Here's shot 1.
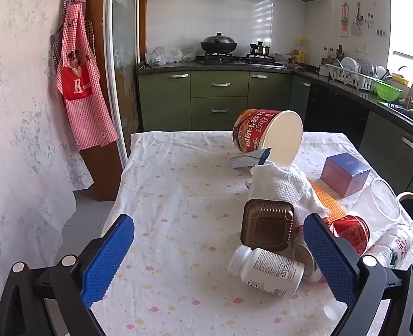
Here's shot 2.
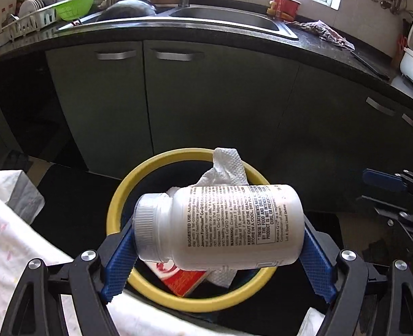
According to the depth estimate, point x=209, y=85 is 21 in from the camera.
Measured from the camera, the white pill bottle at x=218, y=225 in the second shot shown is 4 in away.
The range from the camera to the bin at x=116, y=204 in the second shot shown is 10 in.
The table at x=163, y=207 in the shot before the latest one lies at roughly 13 in from the camera.
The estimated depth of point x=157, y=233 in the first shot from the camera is 12 in.
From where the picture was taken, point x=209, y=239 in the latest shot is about 4 in away.
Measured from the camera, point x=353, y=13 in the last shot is 24 in away.
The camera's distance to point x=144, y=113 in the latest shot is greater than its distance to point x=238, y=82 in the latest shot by 5 in.
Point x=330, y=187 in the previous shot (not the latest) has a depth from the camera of 15 in.
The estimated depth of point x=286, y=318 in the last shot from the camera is 25 in.
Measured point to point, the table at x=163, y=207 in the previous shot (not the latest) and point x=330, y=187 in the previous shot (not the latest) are 13 in apart.
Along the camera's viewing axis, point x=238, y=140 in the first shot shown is 16 in out.
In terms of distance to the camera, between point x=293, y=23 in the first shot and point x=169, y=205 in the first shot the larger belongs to point x=293, y=23 in the first shot.
